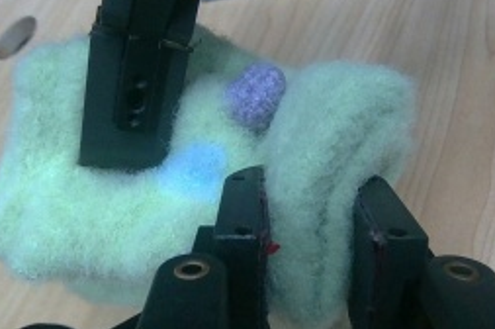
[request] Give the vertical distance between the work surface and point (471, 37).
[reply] Its height is 0.0 centimetres.
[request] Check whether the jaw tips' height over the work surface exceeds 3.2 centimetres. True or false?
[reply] true
